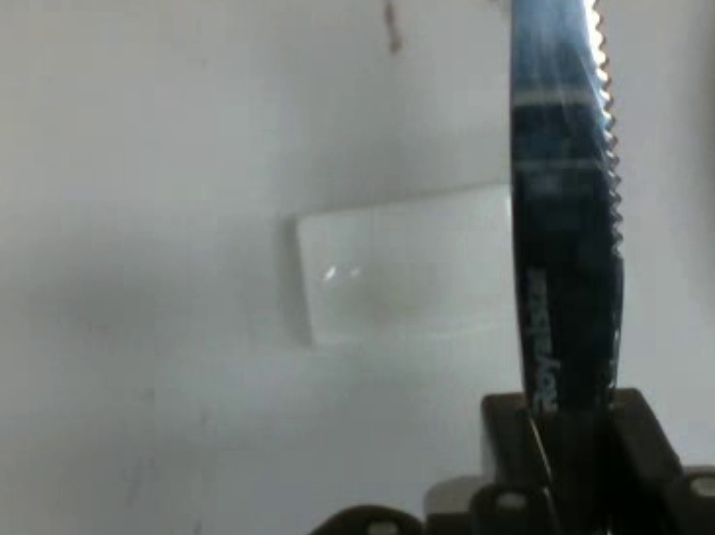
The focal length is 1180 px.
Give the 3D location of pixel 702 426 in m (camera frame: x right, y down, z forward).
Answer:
(0.080, 0.037, 0.273)

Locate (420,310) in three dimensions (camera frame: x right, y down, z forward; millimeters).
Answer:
(14, 10, 270)

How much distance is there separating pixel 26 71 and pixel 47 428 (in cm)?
8.9

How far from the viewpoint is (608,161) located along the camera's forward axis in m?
0.17

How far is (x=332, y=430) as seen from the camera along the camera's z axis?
287 millimetres

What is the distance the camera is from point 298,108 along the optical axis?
288 mm

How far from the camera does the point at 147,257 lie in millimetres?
295

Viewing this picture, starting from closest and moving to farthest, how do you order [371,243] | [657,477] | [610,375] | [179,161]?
1. [657,477]
2. [610,375]
3. [371,243]
4. [179,161]

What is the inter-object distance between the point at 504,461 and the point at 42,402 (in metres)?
0.16

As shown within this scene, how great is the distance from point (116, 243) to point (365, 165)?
2.57 inches

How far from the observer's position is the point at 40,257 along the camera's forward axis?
29.9cm

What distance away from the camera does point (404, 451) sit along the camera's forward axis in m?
0.28

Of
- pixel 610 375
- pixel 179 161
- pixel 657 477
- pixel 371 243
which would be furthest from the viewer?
pixel 179 161

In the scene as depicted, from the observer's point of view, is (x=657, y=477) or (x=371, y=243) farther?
(x=371, y=243)

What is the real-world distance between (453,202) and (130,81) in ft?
0.29

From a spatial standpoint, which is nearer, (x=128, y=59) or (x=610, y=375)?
(x=610, y=375)

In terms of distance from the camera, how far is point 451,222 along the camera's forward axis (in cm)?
26.8

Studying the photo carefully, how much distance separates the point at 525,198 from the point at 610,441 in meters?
0.04

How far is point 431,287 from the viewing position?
269mm

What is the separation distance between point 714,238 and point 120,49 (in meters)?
0.15

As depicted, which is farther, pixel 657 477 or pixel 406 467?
pixel 406 467

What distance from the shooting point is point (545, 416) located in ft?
0.60

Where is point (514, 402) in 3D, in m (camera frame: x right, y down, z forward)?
(0.026, 0.022, 0.192)
